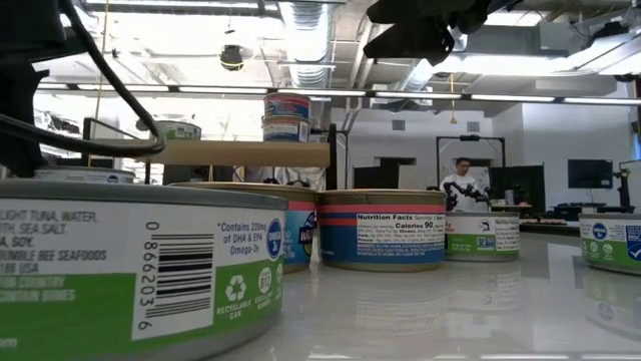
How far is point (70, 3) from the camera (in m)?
0.22
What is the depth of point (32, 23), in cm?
19.4
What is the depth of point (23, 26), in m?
0.19
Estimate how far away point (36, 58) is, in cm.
26.5
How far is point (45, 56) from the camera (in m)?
0.27
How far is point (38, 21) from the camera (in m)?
0.20
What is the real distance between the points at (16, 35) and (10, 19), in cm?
0.9
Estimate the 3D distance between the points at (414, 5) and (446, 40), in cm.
11.3
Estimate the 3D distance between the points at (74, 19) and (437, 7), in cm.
25.6
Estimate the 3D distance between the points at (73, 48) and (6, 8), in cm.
9.5
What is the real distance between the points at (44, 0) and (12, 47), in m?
0.04
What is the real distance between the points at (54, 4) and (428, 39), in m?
0.30
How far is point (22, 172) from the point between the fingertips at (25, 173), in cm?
0.8
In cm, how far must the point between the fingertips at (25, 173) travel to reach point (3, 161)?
1.9
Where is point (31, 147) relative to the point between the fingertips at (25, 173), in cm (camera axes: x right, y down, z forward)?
0.7, -2.0, -0.3
